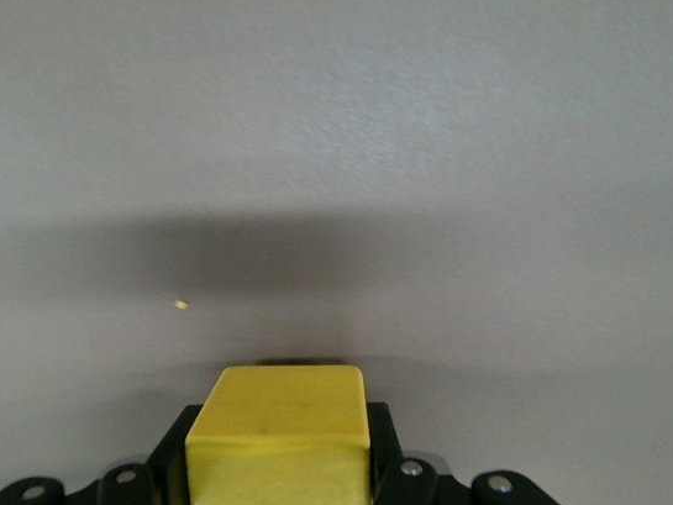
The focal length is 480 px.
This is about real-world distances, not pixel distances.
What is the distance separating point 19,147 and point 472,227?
0.168 metres

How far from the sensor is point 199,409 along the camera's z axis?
15.2 cm

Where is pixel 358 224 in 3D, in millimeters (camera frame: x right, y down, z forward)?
(8, -10, 176)

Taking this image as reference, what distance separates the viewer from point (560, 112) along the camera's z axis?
0.172 meters

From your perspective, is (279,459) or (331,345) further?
(331,345)

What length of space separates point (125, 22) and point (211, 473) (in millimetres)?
151

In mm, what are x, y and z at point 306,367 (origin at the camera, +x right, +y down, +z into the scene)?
(-11, 40, 168)

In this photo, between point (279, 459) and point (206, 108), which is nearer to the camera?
point (279, 459)

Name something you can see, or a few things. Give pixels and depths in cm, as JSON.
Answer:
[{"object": "block", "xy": [277, 461], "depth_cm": 12.6}]

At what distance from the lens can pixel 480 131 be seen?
0.566ft

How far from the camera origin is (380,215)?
0.176 metres

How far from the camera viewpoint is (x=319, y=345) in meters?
0.182

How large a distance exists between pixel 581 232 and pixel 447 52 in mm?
81

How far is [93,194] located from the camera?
172mm

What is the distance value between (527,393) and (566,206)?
2.85 inches

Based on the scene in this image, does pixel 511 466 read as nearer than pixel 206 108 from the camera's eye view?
No

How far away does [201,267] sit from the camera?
17.7cm

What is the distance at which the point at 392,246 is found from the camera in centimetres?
17.7
